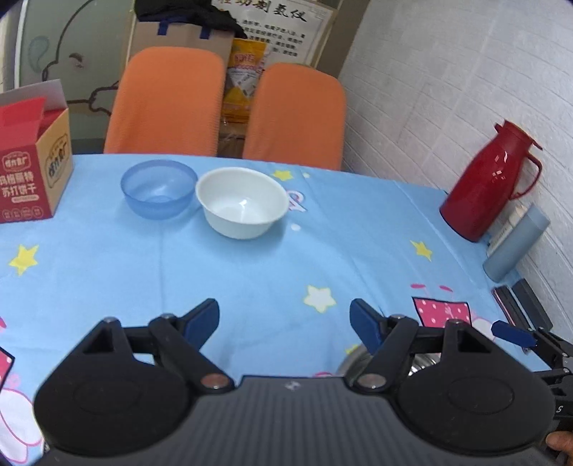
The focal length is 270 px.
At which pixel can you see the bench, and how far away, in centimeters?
(251,272), 29.3 centimeters

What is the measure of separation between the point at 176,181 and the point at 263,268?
176mm

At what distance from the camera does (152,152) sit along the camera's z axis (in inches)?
28.87

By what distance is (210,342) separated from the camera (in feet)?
0.719

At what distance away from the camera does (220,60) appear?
2.173ft

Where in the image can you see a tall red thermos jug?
[491, 183]

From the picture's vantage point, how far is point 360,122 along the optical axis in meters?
1.074

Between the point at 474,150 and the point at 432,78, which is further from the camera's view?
the point at 432,78

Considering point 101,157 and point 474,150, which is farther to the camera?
point 474,150

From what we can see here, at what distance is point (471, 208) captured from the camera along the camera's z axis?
20.04 inches

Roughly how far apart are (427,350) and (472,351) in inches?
0.80

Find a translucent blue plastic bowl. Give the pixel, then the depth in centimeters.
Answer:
[159, 188], 34.1 centimeters

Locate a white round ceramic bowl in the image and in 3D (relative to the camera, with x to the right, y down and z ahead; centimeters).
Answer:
(242, 203), at (-7.5, -5.0, 36.5)

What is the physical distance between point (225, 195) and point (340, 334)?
0.229 metres

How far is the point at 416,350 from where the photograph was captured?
0.300ft

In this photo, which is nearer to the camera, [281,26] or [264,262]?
[264,262]

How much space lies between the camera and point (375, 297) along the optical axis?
32.1 centimetres

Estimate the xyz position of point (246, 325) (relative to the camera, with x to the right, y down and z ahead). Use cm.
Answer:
(-4.8, 8.3, 24.5)

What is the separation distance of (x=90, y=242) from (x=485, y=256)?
2.420 feet

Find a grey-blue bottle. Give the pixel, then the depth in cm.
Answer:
(516, 244), 40.0 cm

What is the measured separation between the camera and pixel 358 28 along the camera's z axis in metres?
1.020

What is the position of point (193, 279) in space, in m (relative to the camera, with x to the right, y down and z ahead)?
(-0.107, 0.042, 0.261)
